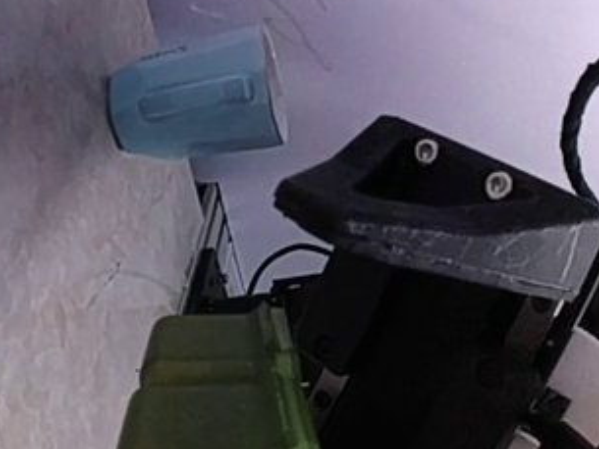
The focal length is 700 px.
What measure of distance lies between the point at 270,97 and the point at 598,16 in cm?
43.7

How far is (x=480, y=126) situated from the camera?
73.5 centimetres

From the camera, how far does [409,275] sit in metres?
0.18

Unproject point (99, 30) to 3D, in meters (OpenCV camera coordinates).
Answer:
(-0.136, -0.133, 0.448)

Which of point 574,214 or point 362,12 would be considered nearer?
point 574,214

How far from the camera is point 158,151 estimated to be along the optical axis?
46.4 cm

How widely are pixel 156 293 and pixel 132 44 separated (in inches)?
7.76

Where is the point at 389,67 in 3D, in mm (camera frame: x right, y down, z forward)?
(95, -160, 701)

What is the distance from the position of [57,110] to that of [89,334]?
0.13 meters

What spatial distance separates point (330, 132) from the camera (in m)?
0.74

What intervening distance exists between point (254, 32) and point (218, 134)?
0.07 metres

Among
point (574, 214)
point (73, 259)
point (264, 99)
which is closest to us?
point (574, 214)

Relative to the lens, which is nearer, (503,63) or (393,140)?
(393,140)

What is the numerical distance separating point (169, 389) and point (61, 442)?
10.24 inches

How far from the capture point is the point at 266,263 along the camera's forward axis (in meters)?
0.83

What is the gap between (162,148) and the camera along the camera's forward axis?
0.46 m

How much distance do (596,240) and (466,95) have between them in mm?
588

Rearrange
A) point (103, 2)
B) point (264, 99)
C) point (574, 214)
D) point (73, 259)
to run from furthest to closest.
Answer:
point (103, 2)
point (264, 99)
point (73, 259)
point (574, 214)

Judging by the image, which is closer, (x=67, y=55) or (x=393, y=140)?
(x=393, y=140)

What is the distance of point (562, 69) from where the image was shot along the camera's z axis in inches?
27.53

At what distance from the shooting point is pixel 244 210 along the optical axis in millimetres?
796

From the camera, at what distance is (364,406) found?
0.19 meters

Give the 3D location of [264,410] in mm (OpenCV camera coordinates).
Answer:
(-4, 23, 84)
